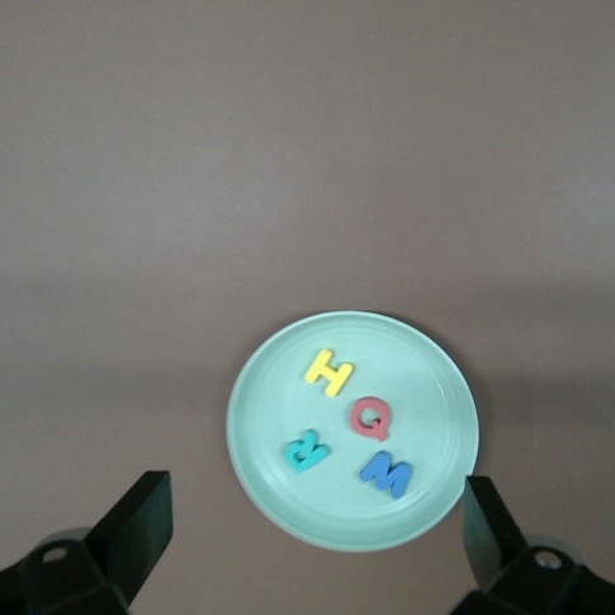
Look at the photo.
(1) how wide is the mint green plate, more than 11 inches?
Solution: No
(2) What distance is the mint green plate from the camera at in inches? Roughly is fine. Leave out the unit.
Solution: 17
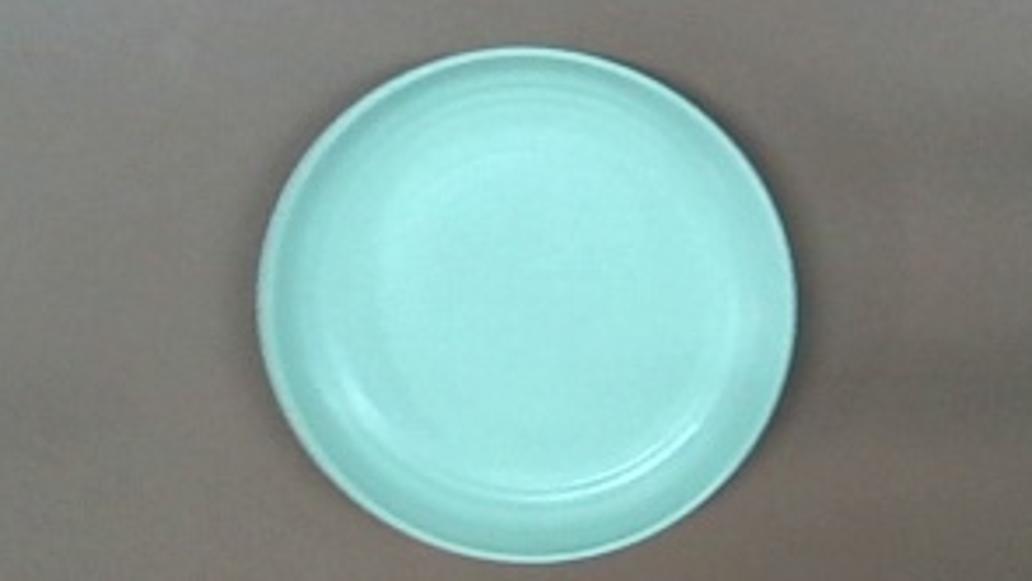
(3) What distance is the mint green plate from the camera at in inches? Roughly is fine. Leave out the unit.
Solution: 21
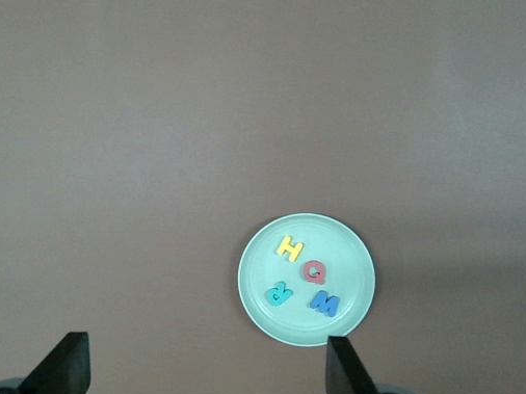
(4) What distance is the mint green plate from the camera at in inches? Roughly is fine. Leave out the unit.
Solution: 24
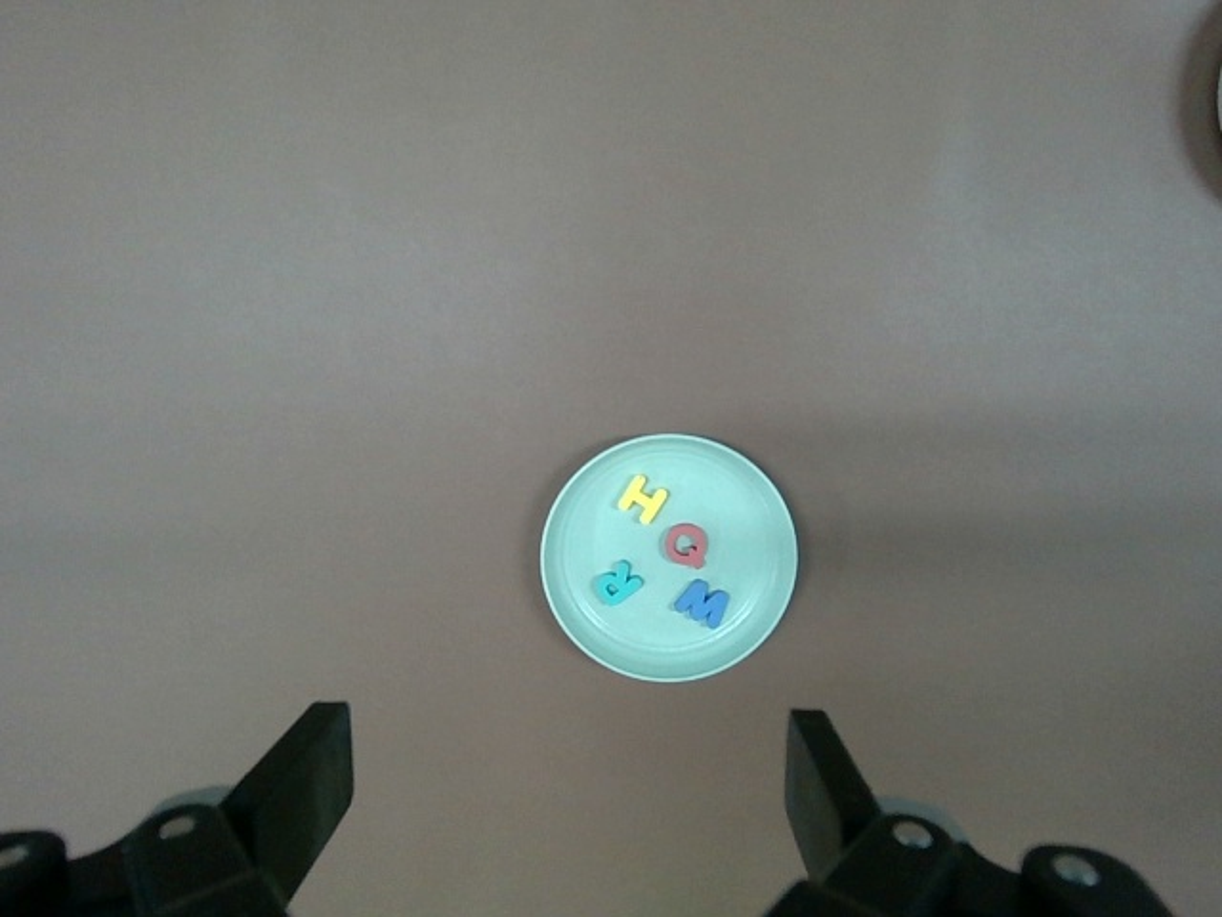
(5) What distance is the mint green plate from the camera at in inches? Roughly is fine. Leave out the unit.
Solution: 24
